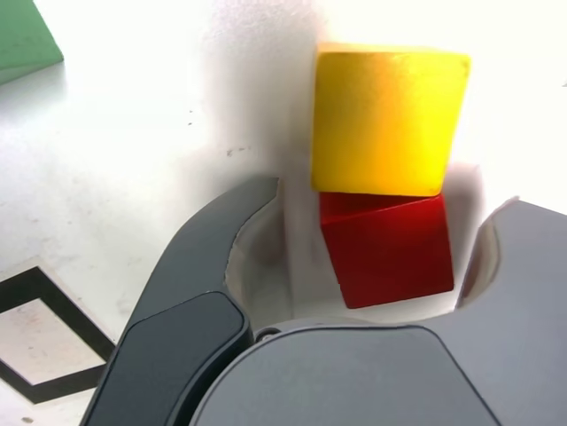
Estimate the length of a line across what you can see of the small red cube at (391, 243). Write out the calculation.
Real size ≈ 3.9 cm
Edge pixels: (329, 251), (448, 237)
Size in pixels = √((448 - 329)² + (251 - 237)²) = 120 px
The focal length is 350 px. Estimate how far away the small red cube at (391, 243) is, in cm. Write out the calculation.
Depth = focal length × real size / size in pixels = 350 × 3.9 / 120 = 11.4 cm
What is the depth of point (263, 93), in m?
0.134
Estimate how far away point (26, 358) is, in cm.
23.1
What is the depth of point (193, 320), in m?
0.070
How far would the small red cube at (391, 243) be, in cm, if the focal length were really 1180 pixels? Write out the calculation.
Depth = focal length × real size / size in pixels = 1180 × 3.9 / 120 = 38.4 cm
